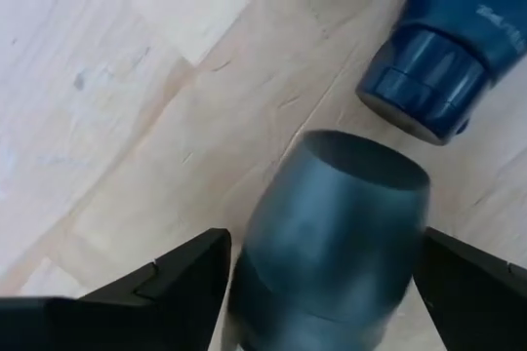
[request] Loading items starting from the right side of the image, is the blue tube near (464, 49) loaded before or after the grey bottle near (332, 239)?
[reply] before
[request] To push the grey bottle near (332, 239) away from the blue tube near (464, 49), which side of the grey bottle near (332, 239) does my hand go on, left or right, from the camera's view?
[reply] right
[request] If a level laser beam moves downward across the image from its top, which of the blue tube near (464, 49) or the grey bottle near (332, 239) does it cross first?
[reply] the blue tube
